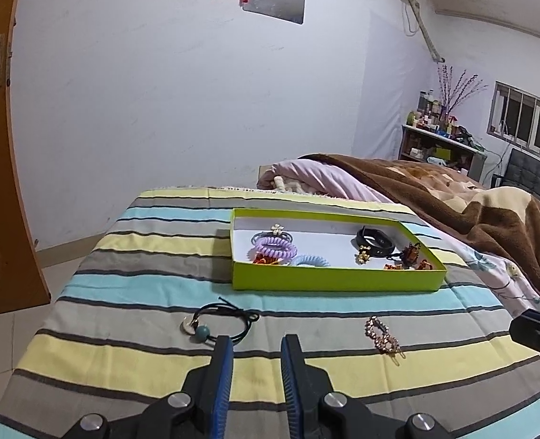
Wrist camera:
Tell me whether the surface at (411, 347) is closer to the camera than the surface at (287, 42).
yes

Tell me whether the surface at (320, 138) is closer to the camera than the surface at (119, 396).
no

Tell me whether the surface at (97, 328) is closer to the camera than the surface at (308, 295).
yes

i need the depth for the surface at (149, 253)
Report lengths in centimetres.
34.7

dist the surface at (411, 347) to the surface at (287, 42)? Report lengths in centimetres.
162.1

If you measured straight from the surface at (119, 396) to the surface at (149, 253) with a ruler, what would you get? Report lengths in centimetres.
20.6

